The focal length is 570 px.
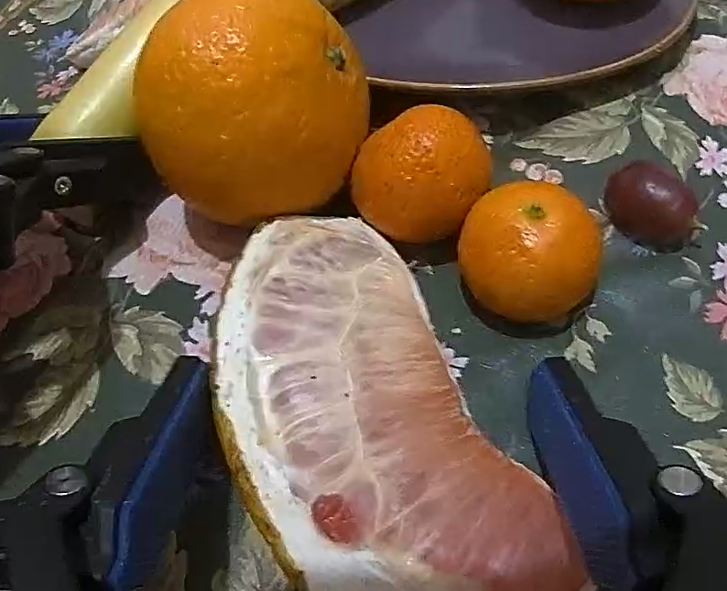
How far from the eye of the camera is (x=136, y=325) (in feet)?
0.457

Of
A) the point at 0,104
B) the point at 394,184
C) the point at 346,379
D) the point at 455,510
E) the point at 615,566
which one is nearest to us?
the point at 615,566

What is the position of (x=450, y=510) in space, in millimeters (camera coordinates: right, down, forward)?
(14, 35, 86)

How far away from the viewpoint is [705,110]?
0.153 m

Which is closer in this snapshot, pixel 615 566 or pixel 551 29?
pixel 615 566

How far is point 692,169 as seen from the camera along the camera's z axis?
0.142 metres

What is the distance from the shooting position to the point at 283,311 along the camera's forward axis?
11.8 cm

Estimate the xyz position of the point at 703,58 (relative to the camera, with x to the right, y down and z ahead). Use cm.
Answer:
(12.3, -8.2, 16.4)

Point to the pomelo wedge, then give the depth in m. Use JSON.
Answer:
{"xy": [385, 447], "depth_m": 0.096}

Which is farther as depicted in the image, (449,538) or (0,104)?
(0,104)

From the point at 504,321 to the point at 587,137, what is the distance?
0.066 m

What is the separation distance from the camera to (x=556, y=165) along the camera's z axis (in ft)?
0.498

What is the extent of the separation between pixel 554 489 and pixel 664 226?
7.5 centimetres

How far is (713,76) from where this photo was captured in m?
0.159

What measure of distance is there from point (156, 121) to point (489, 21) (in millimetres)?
134

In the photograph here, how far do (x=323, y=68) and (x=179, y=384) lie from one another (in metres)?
0.077

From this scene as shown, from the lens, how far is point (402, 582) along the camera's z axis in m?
0.081

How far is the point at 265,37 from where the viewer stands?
11.7 cm
